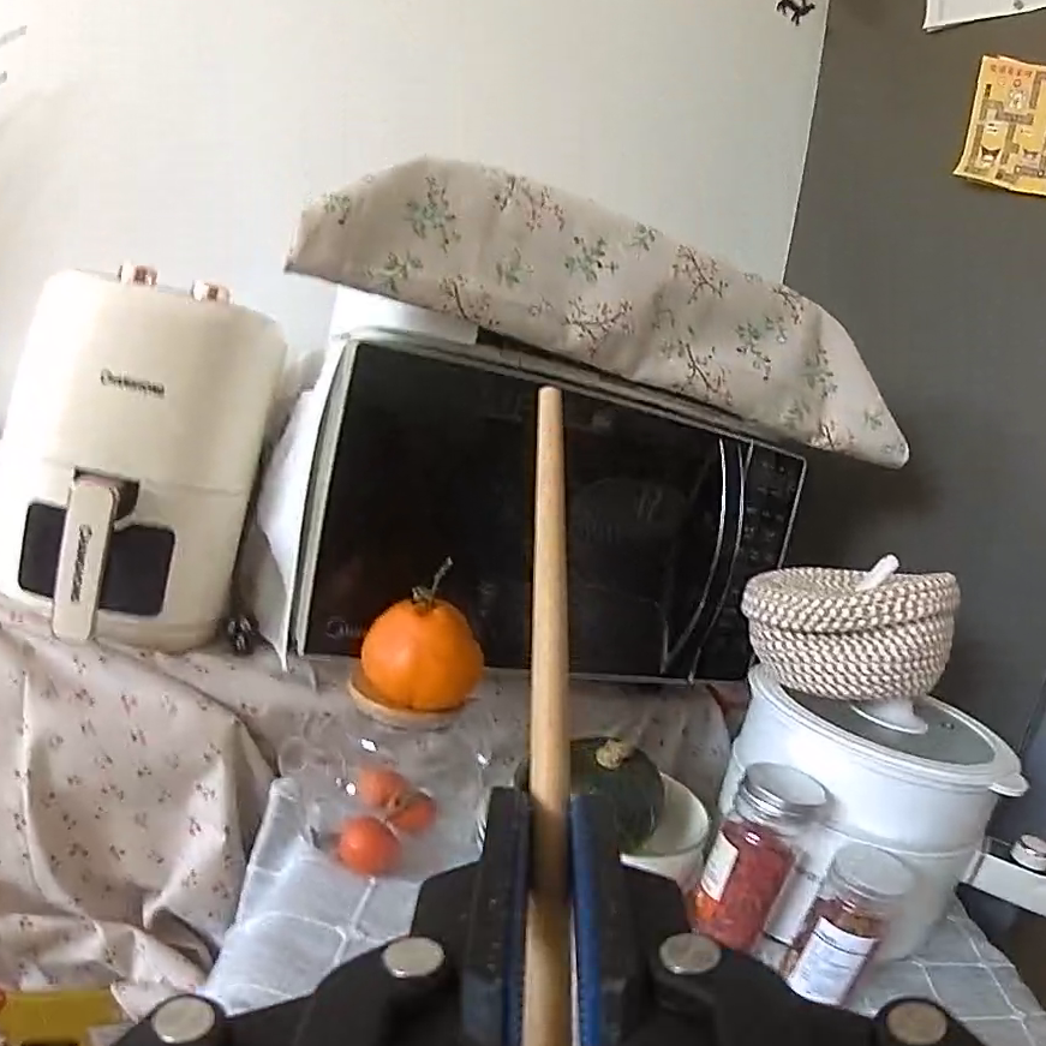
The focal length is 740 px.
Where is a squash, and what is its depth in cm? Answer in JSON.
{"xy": [423, 659], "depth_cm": 46.0}
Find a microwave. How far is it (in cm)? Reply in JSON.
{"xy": [402, 465], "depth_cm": 52.3}
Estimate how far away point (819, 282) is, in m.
0.894
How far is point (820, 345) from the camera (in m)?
0.626
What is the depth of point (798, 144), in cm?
90.9
